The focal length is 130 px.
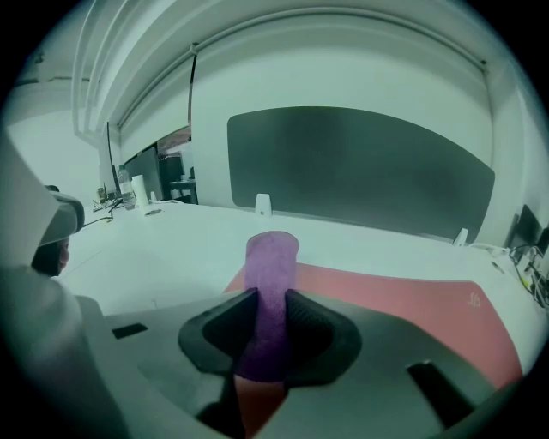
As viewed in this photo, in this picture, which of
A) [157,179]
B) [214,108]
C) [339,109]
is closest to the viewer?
[339,109]

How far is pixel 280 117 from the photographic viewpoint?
22.3 centimetres

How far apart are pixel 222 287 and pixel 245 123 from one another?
322 millimetres

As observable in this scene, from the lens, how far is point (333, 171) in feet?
0.79

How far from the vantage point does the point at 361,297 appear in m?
0.12

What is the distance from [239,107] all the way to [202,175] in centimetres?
42.3

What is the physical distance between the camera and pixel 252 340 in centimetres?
8.7

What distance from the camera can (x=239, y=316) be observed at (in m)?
0.08

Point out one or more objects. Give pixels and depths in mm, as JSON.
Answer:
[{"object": "cloth", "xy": [269, 275], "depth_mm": 109}]

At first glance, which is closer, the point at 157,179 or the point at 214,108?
the point at 157,179

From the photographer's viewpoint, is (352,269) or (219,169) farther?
(219,169)

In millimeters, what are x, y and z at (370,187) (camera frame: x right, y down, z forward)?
(197, -74, 227)

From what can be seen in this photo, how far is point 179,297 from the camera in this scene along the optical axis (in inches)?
4.62

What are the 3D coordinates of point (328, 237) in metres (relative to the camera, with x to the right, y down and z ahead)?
(0.105, 0.027, 0.239)

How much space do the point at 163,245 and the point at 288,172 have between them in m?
0.30

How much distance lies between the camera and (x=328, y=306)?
69 mm

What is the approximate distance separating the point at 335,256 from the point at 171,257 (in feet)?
0.86

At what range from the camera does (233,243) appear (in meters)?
0.22
